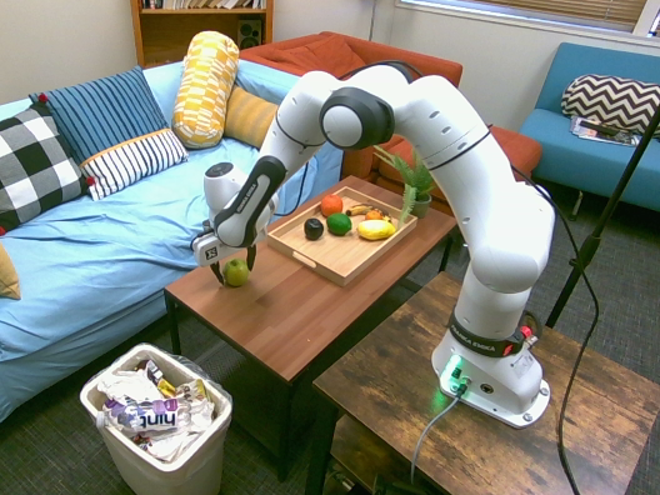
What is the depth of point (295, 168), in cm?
97.0
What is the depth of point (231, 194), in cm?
114.4
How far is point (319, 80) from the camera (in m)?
0.876
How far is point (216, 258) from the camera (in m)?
1.261
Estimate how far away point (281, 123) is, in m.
0.940
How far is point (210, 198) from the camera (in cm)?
115.1
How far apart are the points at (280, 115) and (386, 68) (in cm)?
21.1
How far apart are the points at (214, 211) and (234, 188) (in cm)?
8.4
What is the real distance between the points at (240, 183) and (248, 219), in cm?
12.2
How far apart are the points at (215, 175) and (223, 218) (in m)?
0.114
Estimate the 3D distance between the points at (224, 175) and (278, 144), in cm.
20.4
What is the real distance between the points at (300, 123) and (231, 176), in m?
0.263
